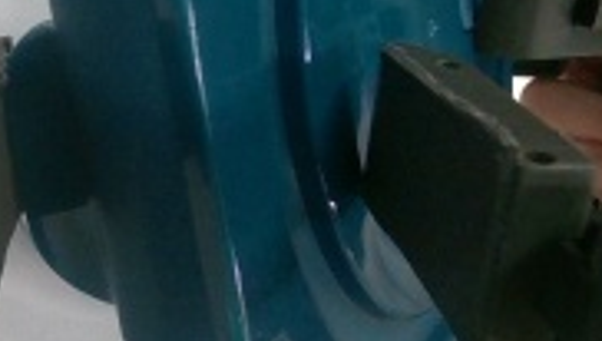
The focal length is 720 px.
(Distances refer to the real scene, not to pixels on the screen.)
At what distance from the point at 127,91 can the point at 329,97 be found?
32 millimetres

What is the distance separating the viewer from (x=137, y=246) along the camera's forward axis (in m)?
0.095

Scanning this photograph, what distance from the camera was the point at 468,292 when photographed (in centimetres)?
9.1

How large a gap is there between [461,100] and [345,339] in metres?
0.046

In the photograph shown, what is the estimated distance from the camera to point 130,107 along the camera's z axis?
0.089 meters

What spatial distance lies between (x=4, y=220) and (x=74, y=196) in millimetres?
11

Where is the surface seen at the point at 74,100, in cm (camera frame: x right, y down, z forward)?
(-3.1, -0.9, 9.4)

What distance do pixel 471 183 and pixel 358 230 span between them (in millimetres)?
32

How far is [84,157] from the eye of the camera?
0.318ft

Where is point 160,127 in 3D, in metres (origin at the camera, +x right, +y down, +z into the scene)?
(-0.018, -0.005, 0.088)

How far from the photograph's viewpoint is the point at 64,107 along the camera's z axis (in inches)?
3.79

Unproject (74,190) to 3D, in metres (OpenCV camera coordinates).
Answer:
(-0.033, 0.003, 0.100)

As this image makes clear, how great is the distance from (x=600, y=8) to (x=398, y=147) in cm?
8.3

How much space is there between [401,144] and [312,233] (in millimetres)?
19

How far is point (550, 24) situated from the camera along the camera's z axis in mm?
165

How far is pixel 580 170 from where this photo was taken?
0.081 m

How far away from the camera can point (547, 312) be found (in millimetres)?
87

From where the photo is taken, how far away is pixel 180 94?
86 millimetres
